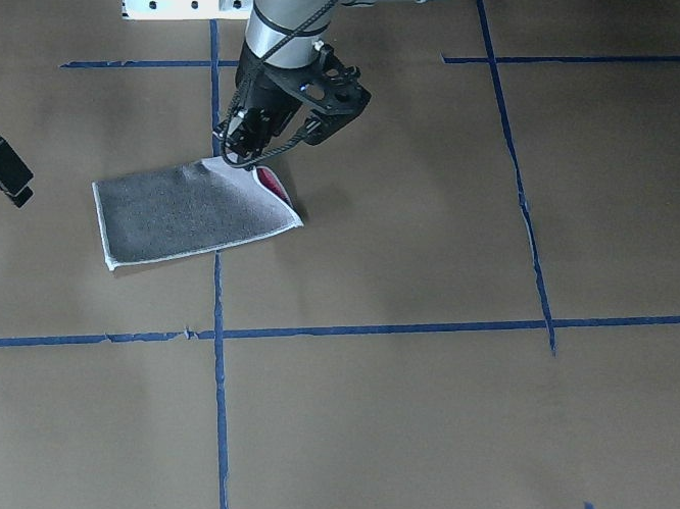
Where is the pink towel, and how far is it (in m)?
(205, 204), 0.889 m
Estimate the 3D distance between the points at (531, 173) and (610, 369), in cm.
27.2
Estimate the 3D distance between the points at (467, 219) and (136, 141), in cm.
44.6
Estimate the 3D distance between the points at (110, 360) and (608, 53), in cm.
82.6
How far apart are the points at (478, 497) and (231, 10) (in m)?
0.724
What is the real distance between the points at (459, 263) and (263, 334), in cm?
26.3
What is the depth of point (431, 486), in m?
0.776
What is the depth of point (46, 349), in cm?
81.6
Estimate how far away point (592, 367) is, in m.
0.839
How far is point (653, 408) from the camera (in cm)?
81.6
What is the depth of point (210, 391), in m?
0.808
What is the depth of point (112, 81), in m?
0.974
